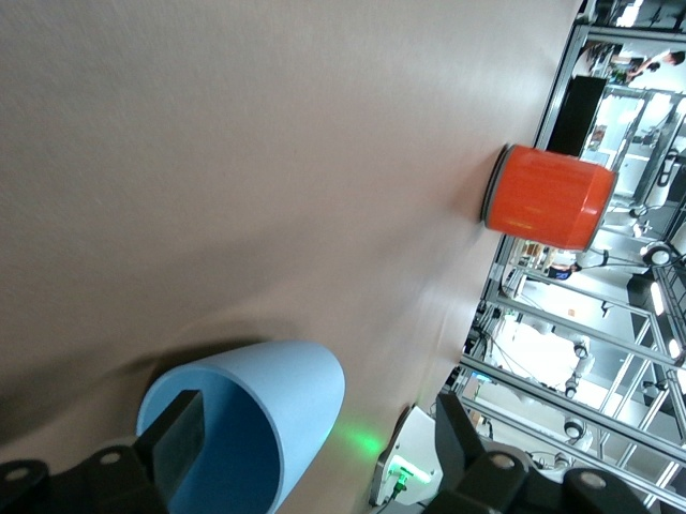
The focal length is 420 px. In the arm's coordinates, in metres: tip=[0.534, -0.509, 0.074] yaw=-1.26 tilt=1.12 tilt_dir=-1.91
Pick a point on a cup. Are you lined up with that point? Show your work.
Cup: at (281, 411)
Spot straight below the gripper: (248, 378)
Gap right in the picture ≈ 0.000 m
Gap up in the picture ≈ -0.013 m
Picture right, in the arm's axes = (cos(yaw), sin(yaw)) = (cos(-1.26), sin(-1.26)) = (0.306, -0.952)
Picture up, in the arm's axes = (-sin(yaw), cos(yaw)) = (0.952, 0.306)
Move = gap right * picture right + gap up * picture up = 0.000 * (0.306, -0.952) + (-0.013) * (0.952, 0.306) = (-0.012, -0.004) m
Goal = tip + move = (0.534, -0.509) + (-0.012, -0.004) = (0.522, -0.513) m
Length of the move = sqrt((-0.012)^2 + (-0.004)^2) = 0.013 m
Lined up (within 0.02 m)? 0.013 < 0.02, so yes
